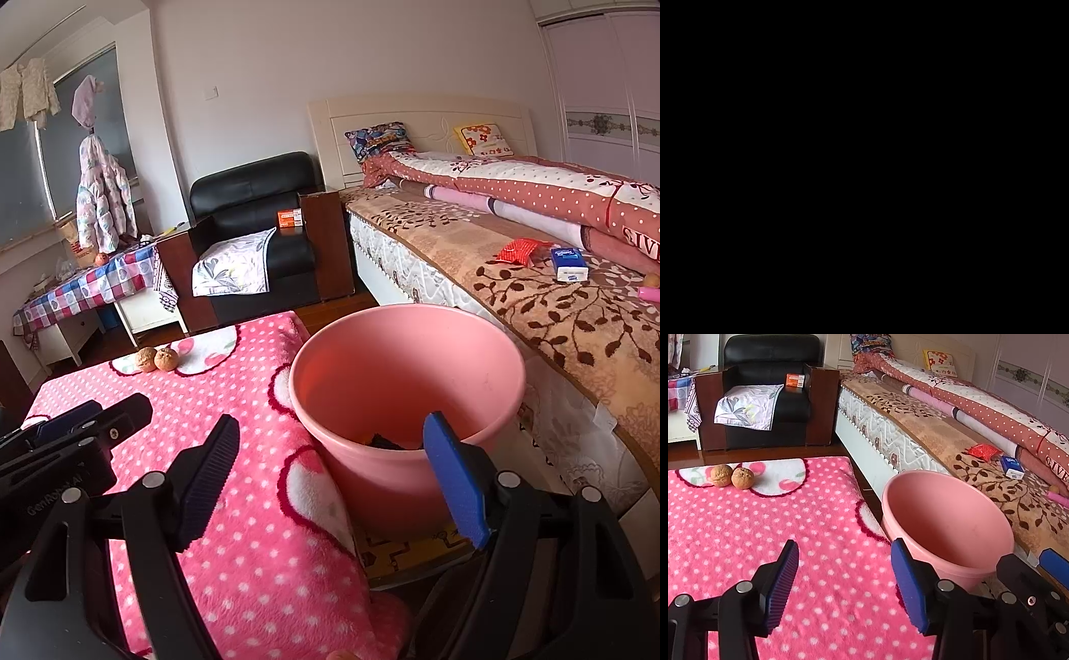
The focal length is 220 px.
lens-to-black armchair near (x=791, y=406) distance = 1.22 meters
depth at the pink polka-dot blanket near (x=703, y=550) = 0.21 meters
depth to the point at (x=822, y=350) = 1.61 meters
measured depth of the orange box near (x=795, y=380) = 1.42 meters
the point at (x=821, y=439) depth estimate = 1.46 meters
